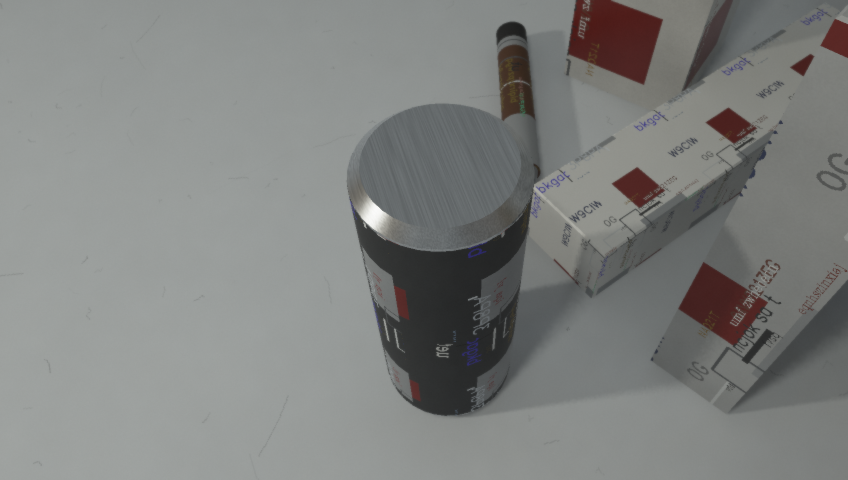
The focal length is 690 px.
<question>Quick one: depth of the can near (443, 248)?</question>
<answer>~18.1 cm.</answer>
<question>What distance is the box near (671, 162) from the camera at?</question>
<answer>~31.3 cm.</answer>
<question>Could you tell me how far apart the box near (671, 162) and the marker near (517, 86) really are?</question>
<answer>~9.7 cm.</answer>
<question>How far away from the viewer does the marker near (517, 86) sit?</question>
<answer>~37.1 cm.</answer>
